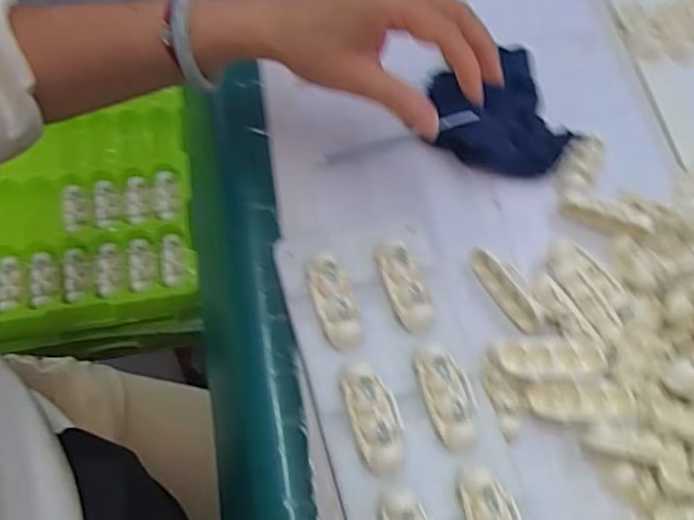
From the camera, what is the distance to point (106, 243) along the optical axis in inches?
25.71

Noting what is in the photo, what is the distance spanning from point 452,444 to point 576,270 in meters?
0.147

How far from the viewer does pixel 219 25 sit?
39.2 centimetres

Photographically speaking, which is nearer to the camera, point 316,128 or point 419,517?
point 419,517

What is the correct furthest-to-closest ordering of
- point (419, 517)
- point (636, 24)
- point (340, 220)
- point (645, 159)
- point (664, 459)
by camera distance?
point (636, 24) → point (645, 159) → point (340, 220) → point (664, 459) → point (419, 517)

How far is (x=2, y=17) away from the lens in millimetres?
384

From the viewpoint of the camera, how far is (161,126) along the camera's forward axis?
0.726 meters

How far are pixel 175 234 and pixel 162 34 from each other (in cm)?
30.0

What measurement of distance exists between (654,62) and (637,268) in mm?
223

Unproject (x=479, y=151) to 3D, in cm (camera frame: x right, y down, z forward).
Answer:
(9.8, -8.1, 48.6)

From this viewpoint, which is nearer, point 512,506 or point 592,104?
point 512,506

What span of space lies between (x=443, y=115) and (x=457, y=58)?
0.354 feet

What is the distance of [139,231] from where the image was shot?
657 millimetres

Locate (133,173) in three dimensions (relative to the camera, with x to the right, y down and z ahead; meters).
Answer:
(-0.226, -0.092, 0.690)

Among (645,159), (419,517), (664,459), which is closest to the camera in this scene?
(419,517)

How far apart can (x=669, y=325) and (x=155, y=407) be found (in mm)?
402

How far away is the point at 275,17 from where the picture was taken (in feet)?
1.241

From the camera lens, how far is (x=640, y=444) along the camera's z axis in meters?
0.385

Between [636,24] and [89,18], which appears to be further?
[636,24]

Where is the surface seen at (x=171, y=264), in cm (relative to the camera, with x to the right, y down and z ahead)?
(-17.5, 0.4, 65.0)

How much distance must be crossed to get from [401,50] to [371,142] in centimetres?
7.8

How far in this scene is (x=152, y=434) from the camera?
1.736ft

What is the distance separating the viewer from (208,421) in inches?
21.75
